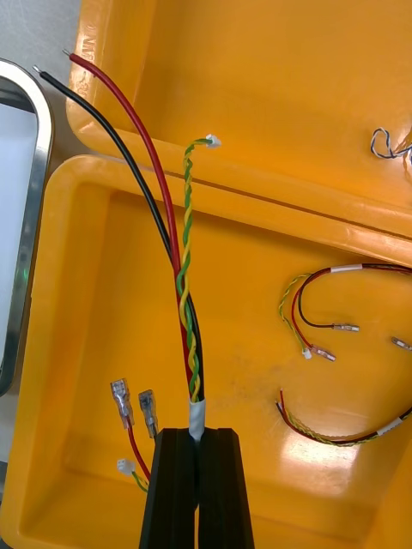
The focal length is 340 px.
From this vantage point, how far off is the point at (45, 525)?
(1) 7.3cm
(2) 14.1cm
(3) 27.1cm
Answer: 3
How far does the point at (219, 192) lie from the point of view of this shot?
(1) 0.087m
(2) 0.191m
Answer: 2
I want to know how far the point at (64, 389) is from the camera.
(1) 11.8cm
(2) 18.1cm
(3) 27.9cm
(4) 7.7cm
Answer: 3
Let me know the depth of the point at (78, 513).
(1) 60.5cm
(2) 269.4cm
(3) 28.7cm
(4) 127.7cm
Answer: 3
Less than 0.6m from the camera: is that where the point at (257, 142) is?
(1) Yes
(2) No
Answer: 1
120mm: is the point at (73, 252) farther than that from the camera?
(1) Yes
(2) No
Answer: 1
